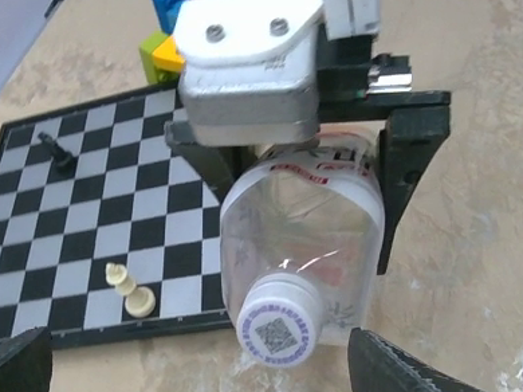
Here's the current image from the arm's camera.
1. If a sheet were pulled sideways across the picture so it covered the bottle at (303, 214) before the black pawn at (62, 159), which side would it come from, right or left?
Right
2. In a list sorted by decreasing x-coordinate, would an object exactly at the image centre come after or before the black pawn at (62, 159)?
Before
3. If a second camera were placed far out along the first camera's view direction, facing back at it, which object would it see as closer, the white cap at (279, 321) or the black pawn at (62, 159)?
The black pawn
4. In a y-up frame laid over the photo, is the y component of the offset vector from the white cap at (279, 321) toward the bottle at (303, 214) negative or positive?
Positive
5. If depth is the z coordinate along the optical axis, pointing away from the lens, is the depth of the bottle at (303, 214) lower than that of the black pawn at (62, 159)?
Yes
